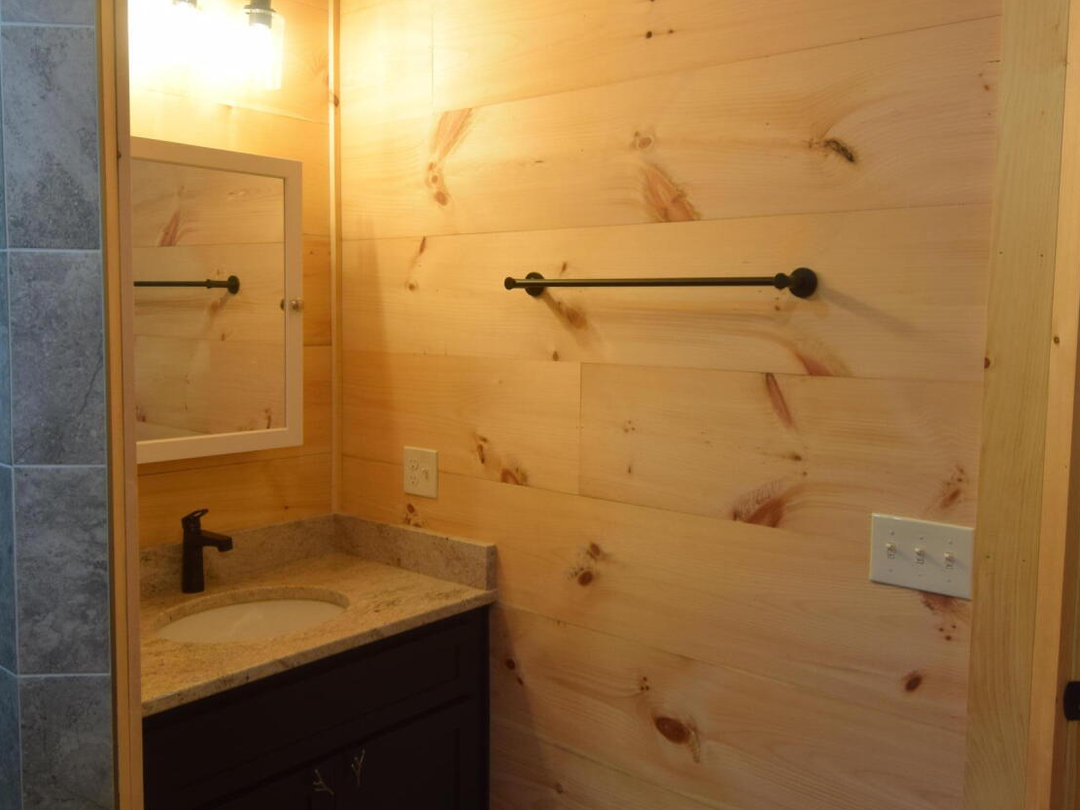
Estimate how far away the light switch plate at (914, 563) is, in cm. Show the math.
Endpoints: (869, 550), (972, 564)
Physical span ≈ 16.9 cm
Span in pixels = √((972 - 869)² + (564 - 550)²) = 104 px
Focal length ≈ 970 px
Distance = focal length × physical span / span in pixels = 970 × 16.9 / 104 = 157.6 cm
